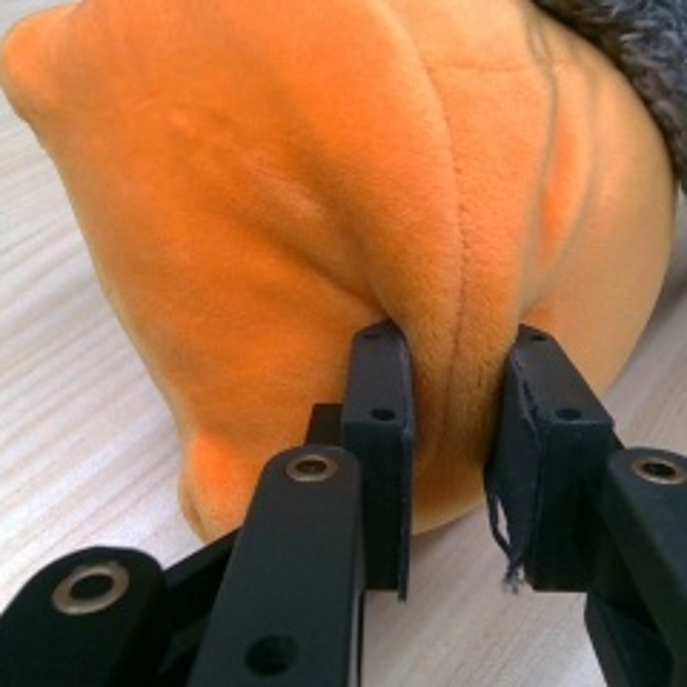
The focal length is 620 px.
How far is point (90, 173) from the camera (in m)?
0.10
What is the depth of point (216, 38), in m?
0.08
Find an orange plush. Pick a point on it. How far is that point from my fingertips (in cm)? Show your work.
Where the fingertips would meet: pixel (448, 384), depth ≈ 11.4 cm
Orange plush: pixel (347, 164), depth ≈ 8.2 cm
Forward = object depth − fingertip depth = 8.2 − 11.4 = -3.2 cm
Right of the fingertips ≈ -1.6 cm
Down from the fingertips ≈ -3.1 cm
Total distance = √(forward² + right² + down²) = √((-3.2)² + (-1.6)² + (-3.1)²) = 4.7 cm
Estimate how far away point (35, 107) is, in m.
0.10
